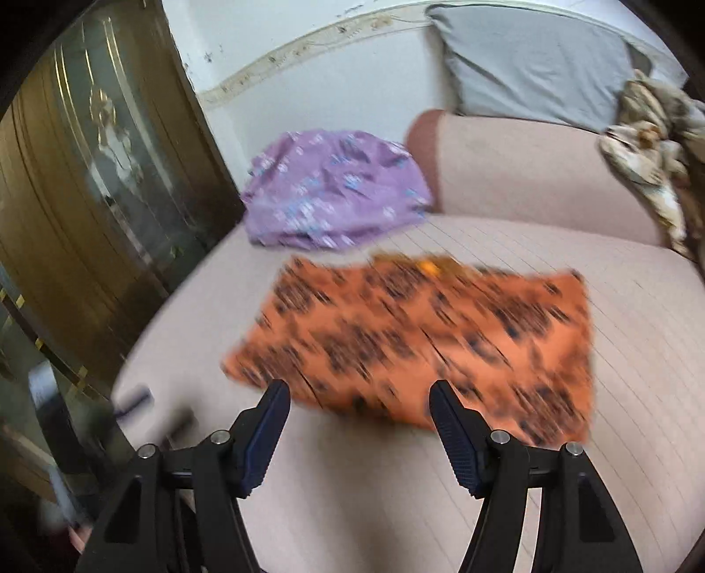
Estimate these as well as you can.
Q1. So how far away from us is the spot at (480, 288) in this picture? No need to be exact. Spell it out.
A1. three hundred thirty-seven millimetres

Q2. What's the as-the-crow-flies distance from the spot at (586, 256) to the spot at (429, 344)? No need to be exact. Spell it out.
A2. three hundred seventy-six millimetres

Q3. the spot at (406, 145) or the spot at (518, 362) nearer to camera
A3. the spot at (518, 362)

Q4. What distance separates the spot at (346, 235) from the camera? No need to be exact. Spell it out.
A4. five hundred twenty-six millimetres

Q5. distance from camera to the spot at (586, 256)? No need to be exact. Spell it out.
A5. three hundred fifty-eight millimetres

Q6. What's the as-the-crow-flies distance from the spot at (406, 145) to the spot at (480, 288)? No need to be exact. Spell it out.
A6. four hundred thirty-two millimetres

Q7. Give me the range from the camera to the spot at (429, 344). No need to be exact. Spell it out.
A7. two hundred eighty-four millimetres

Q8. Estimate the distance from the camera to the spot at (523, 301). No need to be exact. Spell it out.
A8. two hundred ninety-three millimetres

